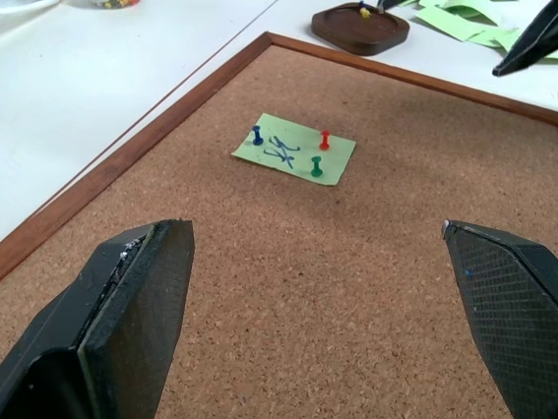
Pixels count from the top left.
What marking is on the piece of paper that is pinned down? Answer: It has a handwritten scribble in dark blue ink.
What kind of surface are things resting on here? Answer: There is a cork board with a brown wooden frame, lying on a white surface.
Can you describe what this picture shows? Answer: A gripper's two dark jaws are over a cork board where a light green note is held by blue, red and green push pins, with a dark brown tray and more green paper beyond the board.
Judge whether the dark brown tray at column 359, row 27 lies more than 30 centimeters away from the camera. Answer: yes
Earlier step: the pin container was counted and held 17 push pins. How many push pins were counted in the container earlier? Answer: 17 push pins
